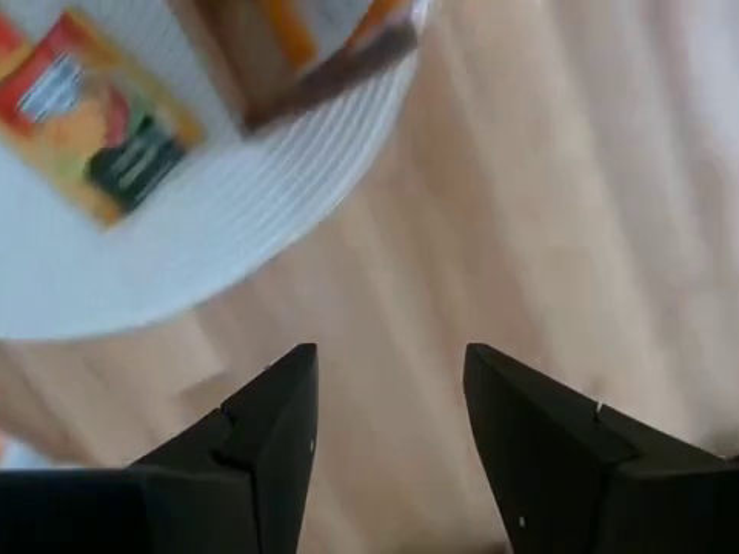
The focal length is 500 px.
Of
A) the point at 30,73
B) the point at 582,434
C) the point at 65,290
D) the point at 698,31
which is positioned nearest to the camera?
the point at 582,434

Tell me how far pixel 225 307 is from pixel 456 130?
0.146 meters

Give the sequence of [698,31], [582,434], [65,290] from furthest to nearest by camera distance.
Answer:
[698,31], [65,290], [582,434]

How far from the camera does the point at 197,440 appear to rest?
0.063 meters

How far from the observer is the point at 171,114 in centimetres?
22.4

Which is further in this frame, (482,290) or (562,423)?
(482,290)

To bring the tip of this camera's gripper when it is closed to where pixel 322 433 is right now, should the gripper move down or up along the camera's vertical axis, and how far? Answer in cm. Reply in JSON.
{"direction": "down", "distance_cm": 6.7}

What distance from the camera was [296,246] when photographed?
25.1 centimetres

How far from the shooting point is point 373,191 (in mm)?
250

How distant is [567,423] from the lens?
71mm

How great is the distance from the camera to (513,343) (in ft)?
0.922

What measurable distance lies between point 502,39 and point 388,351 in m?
0.167

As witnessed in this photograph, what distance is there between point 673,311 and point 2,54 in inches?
14.20

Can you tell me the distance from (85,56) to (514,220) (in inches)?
8.55

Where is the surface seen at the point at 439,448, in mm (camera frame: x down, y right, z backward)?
(98, 40, -288)

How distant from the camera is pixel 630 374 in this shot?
0.297 m

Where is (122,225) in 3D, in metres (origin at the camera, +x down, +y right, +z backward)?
(-0.025, -0.118, -0.234)

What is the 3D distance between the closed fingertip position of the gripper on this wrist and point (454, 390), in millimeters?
183

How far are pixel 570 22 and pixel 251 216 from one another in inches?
7.19

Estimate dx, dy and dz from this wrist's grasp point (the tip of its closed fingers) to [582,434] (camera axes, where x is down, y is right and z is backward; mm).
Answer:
(3, 22, 41)

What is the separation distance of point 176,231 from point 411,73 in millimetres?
137

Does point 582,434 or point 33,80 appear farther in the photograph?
point 33,80

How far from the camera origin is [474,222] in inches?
10.33

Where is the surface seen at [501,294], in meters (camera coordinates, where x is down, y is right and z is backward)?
(0.010, 0.071, -0.274)

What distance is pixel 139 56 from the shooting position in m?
0.218

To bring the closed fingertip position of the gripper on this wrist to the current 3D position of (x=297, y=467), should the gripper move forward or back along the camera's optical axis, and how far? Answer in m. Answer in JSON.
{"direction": "back", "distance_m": 0.025}

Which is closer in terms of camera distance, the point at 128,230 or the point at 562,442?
the point at 562,442
